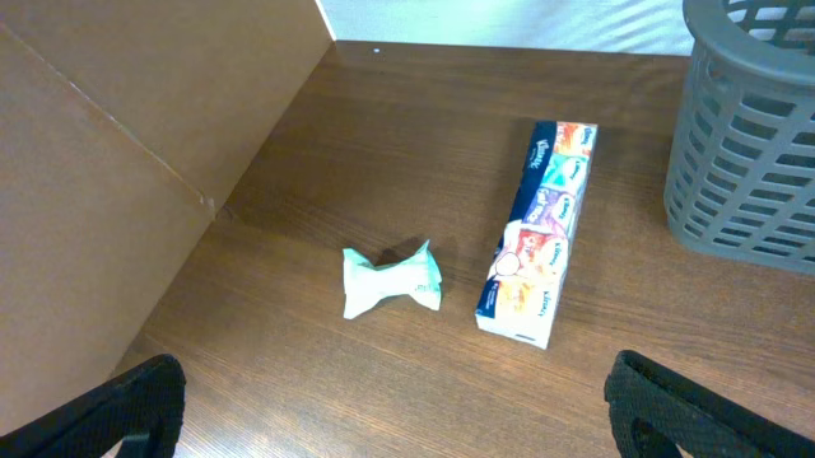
How far does the hand have to reach forward to get level with the basket at (740, 185)?
A: 48 mm B: 103 mm C: 474 mm D: 221 mm
D: 221 mm
Is the gripper going to be short of the colourful long box at (516, 309) even after moving 120 mm in the direction it points?
A: Yes B: No
A: Yes
You're trying to reach the colourful long box at (516, 309). Move left or right?
A: left B: right
B: right
Measure the sideways offset of the basket at (740, 185) from the jaws.
A: right by 250 mm B: left by 250 mm
A: right by 250 mm
